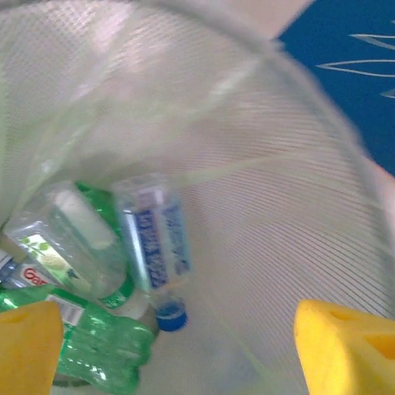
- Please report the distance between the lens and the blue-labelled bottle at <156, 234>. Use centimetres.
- Around 28.7 centimetres
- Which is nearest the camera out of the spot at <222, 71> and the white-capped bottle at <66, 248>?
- The spot at <222, 71>
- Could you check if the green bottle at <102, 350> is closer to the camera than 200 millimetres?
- Nope
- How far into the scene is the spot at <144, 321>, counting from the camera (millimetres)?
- Around 345 millimetres
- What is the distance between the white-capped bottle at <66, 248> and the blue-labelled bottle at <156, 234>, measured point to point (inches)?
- Around 3.1 inches
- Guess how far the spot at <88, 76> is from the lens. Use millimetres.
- Around 192 millimetres
